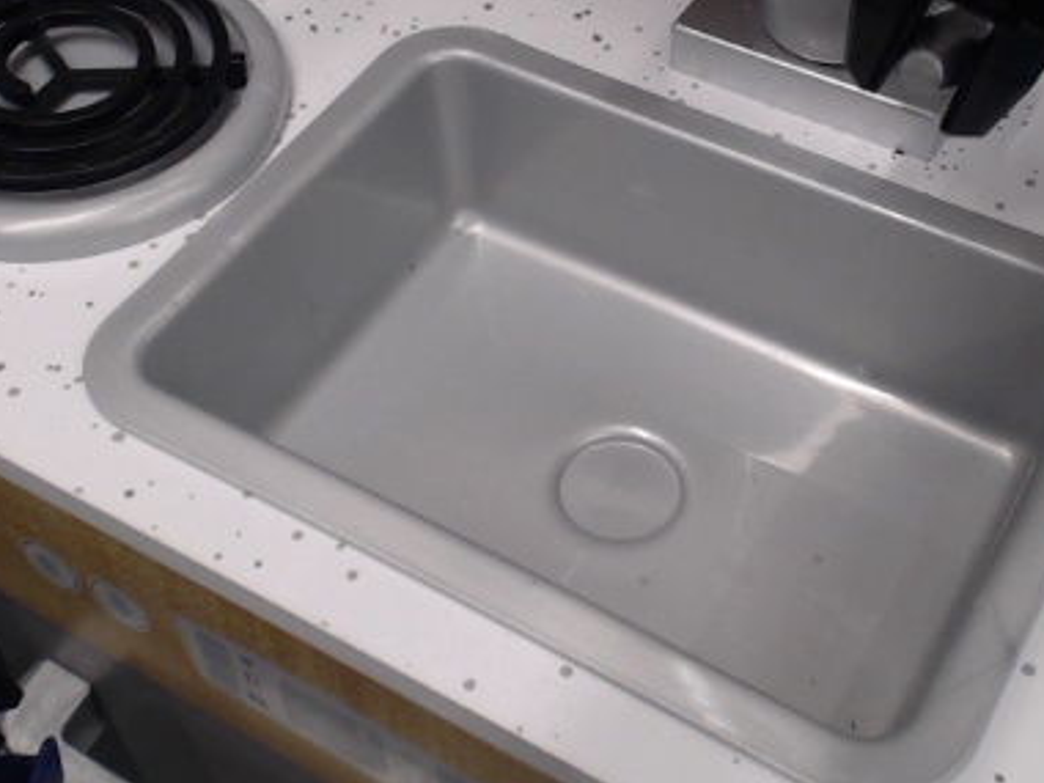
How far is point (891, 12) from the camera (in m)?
0.437
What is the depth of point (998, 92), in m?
0.438
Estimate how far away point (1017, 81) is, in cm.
43.1
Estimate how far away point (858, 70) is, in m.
0.460
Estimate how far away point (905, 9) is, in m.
0.440
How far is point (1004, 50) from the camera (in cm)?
42.6
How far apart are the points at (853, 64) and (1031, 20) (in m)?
0.057
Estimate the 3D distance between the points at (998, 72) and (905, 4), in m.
0.030
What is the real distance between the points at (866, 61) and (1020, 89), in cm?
4.4
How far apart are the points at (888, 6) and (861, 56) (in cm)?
2.3
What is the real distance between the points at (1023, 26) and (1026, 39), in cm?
0.4
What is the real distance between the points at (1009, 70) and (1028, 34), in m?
0.014
